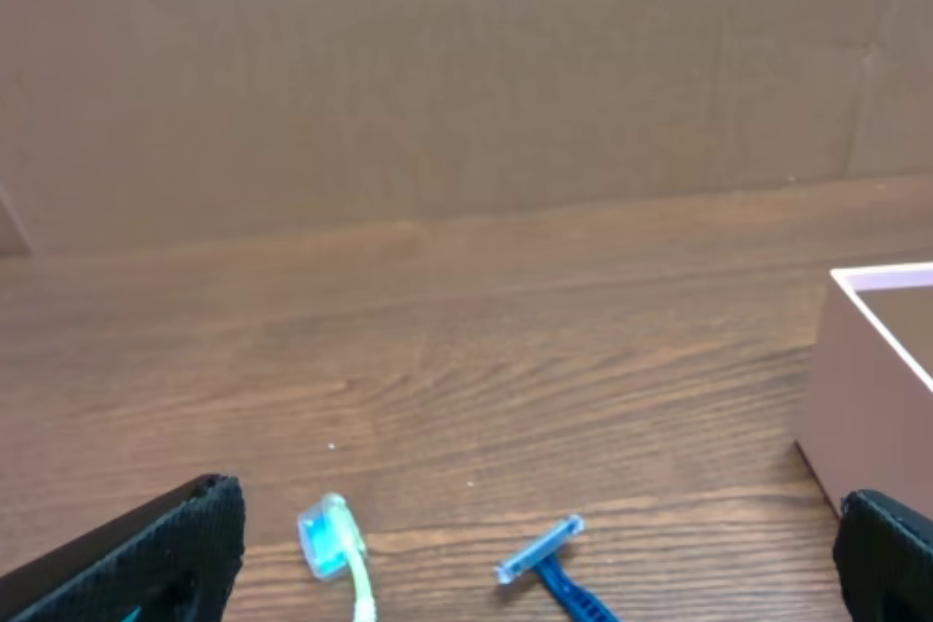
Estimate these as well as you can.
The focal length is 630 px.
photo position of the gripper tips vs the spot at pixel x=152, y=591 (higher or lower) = Higher
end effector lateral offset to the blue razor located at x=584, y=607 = Right 19 millimeters
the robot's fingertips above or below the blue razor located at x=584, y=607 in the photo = Above
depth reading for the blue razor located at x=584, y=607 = 251 millimeters
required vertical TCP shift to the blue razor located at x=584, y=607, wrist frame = Down 153 millimeters
